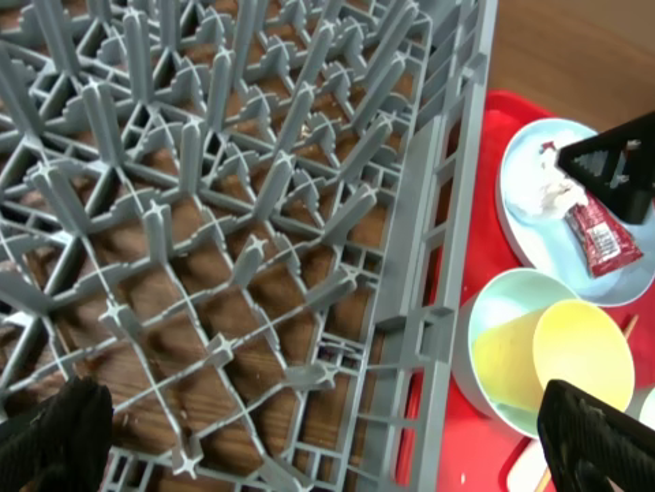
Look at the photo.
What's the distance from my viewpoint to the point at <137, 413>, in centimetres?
26 centimetres
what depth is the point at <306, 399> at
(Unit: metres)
0.29 metres
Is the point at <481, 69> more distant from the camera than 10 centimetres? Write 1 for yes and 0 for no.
1
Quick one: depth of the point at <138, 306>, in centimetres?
28 centimetres
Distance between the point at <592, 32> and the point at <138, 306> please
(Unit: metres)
0.59 metres
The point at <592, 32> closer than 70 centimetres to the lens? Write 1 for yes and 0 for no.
1
